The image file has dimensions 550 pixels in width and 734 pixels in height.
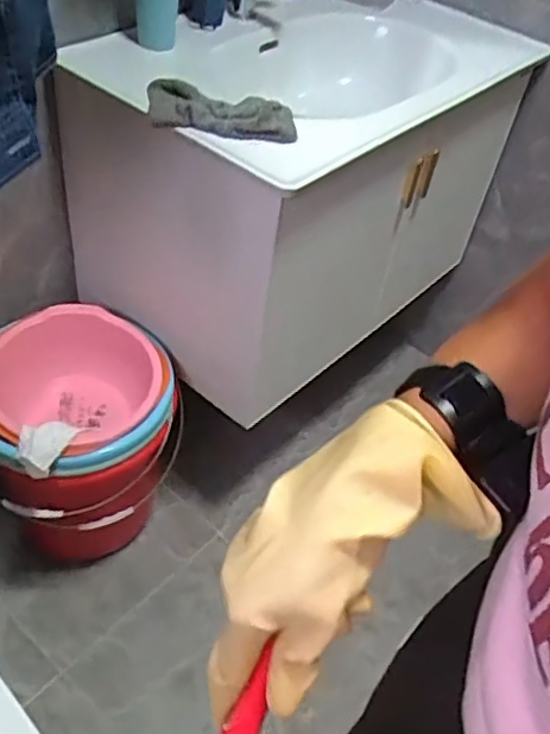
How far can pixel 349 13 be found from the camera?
143.7 cm

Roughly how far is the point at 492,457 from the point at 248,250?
798mm

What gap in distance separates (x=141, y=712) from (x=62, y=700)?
5.26 inches

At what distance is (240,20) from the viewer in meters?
1.325

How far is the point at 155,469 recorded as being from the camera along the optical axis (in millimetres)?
1221

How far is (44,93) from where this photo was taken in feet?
3.313

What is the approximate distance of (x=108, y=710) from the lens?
1.128 m

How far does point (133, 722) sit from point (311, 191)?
2.935 feet

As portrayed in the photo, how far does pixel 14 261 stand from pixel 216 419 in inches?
21.72

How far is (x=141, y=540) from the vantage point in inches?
56.61

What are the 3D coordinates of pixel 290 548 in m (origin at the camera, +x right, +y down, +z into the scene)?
(0.008, 0.094, 0.355)

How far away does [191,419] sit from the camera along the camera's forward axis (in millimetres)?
1513

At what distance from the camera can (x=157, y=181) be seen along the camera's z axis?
104.0 centimetres

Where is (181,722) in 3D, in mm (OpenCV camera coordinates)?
(-159, 602, 1151)

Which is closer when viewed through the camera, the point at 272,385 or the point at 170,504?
the point at 272,385

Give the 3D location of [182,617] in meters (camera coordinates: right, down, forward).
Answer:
(-0.179, 0.484, 1.322)

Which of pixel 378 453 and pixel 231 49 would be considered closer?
pixel 378 453

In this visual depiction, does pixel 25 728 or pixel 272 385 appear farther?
pixel 272 385

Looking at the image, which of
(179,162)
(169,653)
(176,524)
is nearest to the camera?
(179,162)

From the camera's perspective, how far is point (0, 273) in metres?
1.219

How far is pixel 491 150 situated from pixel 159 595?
1.140m

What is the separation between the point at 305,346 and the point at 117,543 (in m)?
0.627

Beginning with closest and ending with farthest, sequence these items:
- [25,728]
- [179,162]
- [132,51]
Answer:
[25,728], [179,162], [132,51]
